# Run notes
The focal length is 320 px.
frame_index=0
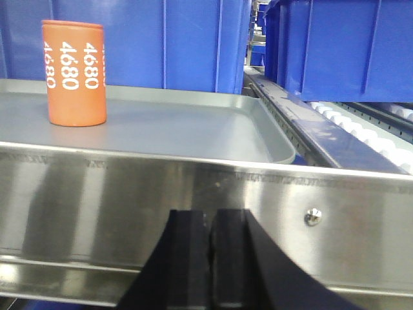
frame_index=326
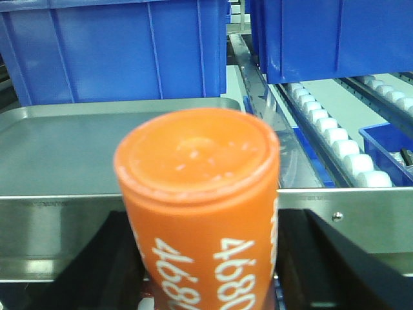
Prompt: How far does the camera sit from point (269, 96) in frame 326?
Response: 0.470 m.

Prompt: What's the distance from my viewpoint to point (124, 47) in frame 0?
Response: 0.401 m.

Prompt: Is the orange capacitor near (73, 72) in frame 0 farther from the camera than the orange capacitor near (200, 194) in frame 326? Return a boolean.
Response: True

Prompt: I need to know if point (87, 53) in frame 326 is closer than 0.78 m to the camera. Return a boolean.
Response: True

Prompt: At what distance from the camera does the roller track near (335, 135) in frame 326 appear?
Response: 0.399 m.

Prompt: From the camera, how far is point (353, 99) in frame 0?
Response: 0.540 m.

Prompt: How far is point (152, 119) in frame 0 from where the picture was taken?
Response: 0.322 m.

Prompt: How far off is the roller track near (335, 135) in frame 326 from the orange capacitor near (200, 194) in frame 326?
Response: 0.367 m.

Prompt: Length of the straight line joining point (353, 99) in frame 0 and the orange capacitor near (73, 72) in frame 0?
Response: 0.455 m.

